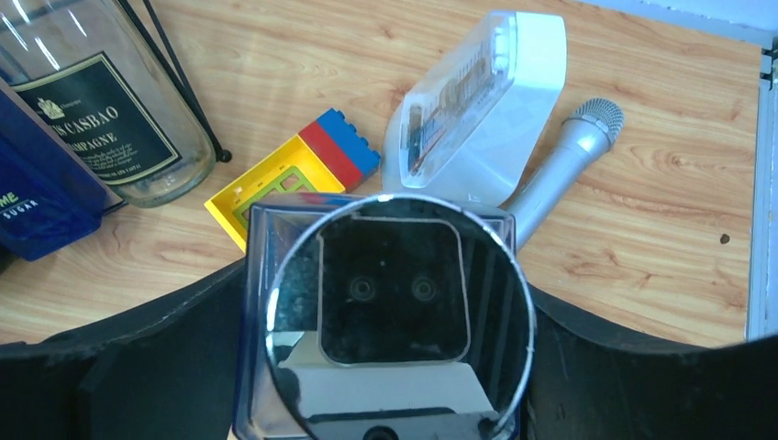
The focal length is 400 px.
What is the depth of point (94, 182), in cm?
32.2
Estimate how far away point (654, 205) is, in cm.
38.4
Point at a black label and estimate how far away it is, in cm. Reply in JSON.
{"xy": [82, 98], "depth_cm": 23.9}
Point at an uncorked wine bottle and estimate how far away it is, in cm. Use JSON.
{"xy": [82, 71], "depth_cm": 23.3}
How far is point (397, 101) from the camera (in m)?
0.381
